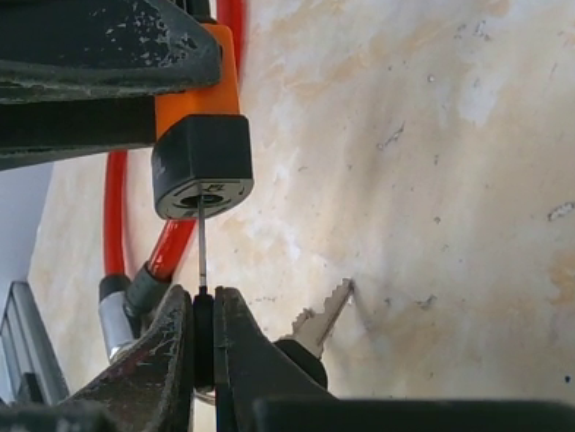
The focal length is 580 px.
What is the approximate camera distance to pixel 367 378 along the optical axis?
174 mm

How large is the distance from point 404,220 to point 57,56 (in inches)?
4.18

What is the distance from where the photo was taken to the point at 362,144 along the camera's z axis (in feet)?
0.643

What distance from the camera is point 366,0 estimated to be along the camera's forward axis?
8.22 inches

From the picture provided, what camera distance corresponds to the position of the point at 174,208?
5.85 inches

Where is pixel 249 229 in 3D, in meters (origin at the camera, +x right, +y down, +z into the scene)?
(-0.017, 0.006, 0.246)

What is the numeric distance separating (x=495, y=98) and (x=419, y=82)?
0.097ft

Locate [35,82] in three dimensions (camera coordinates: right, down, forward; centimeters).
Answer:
(-5.3, -2.8, 11.6)

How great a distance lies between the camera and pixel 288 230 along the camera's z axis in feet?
0.729

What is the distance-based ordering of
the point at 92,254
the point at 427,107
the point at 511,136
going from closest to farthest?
the point at 511,136, the point at 427,107, the point at 92,254

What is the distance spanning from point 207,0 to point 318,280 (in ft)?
0.326

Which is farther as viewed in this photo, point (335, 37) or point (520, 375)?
point (335, 37)

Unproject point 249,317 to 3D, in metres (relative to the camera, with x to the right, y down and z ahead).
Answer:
(-0.008, 0.021, 0.118)

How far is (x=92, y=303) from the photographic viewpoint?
0.408m

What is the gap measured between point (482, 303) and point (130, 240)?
0.262 meters

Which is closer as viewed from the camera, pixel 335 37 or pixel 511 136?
pixel 511 136

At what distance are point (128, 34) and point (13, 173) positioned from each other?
23.84 inches

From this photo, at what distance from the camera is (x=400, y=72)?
187 mm

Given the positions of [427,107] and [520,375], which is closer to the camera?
[520,375]

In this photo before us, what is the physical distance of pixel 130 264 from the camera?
355mm

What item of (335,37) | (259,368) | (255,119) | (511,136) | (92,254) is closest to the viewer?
(259,368)

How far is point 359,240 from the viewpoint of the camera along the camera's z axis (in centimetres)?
18.9
